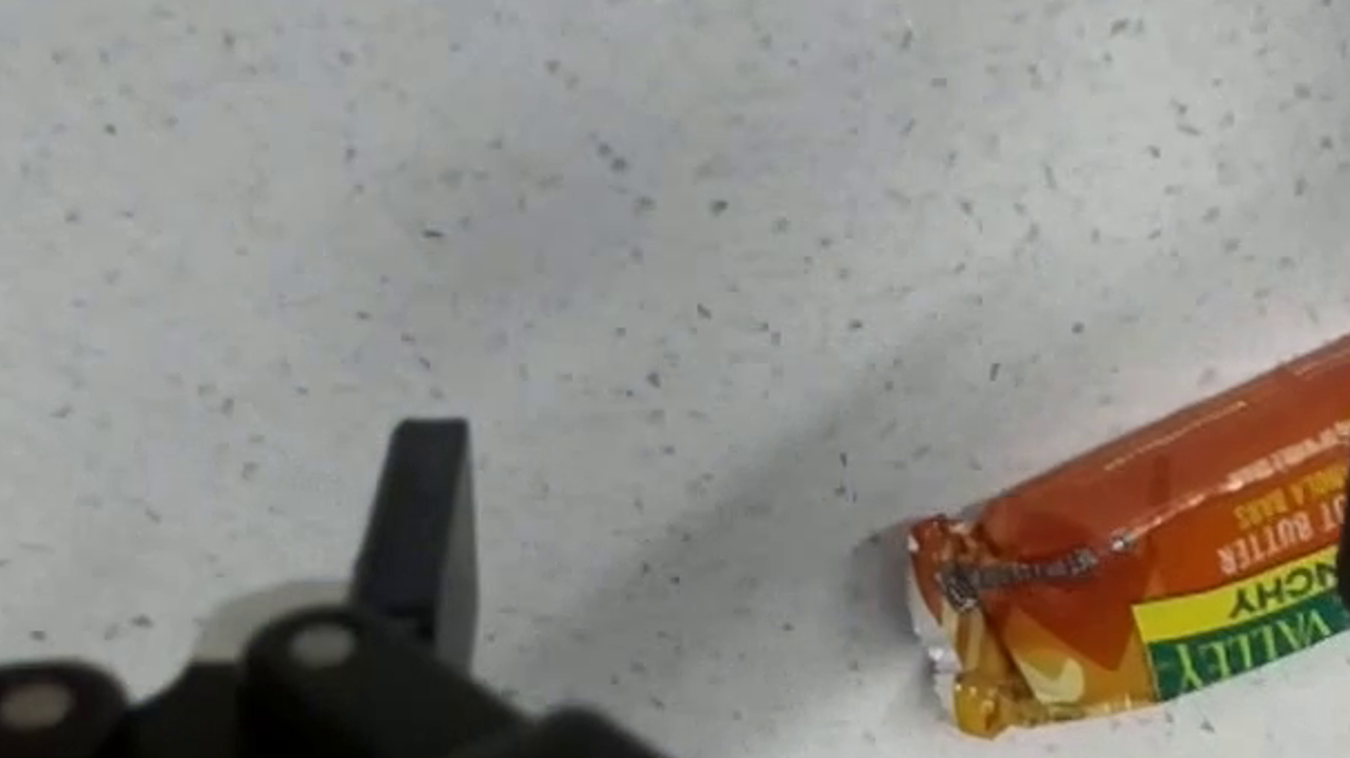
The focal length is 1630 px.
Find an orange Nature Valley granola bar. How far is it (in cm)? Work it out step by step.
Position in the image: (1226, 502)
Edges: (1236, 387), (1329, 635)
Apparent size = √((1329 − 1236)² + (635 − 387)²) = 265 px
Actual size ≈ 4.5 cm
Distance from the camera = focal length × actual size ÷ apparent size = 1630 × 4.5 ÷ 265 = 27.7 cm
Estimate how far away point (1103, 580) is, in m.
0.26
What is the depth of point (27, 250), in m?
0.23
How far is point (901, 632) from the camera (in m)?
0.29
